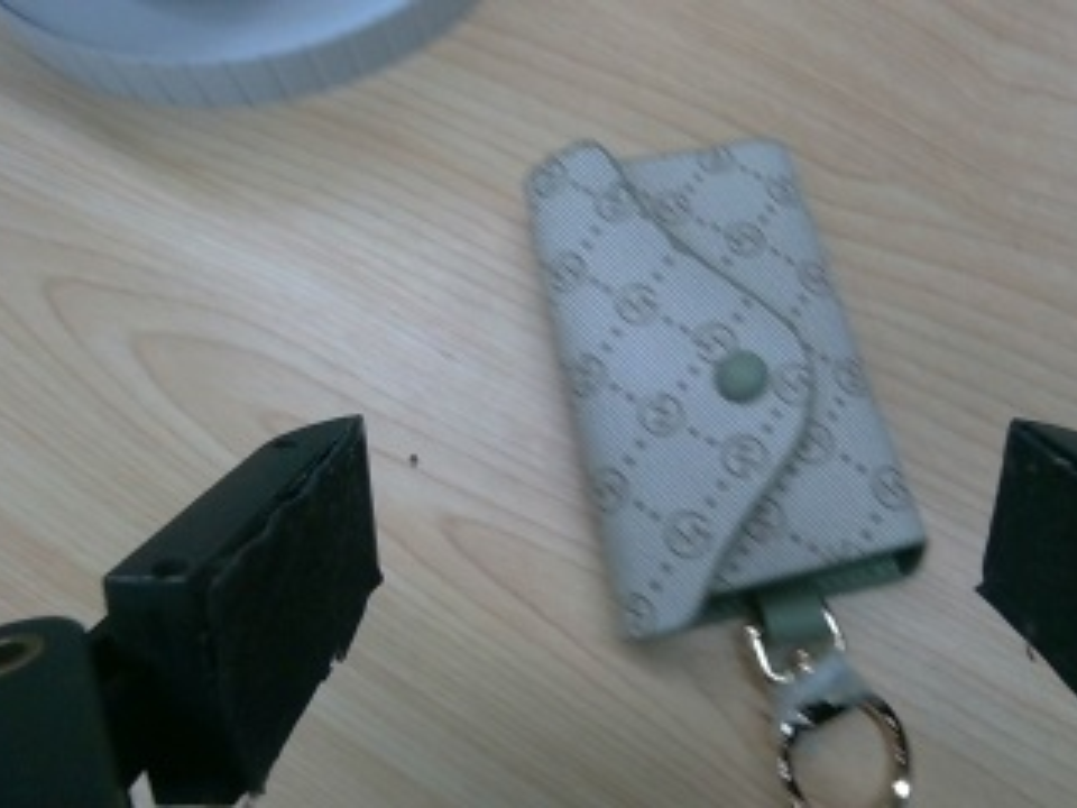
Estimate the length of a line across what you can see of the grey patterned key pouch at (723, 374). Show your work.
Actual size ≈ 12.8 cm
Edges: (671, 155), (808, 728)
Apparent size = √((808 - 671)² + (728 - 155)²) = 589 px
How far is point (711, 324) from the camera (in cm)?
15.1
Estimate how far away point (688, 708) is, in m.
0.147
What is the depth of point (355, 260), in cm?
18.0
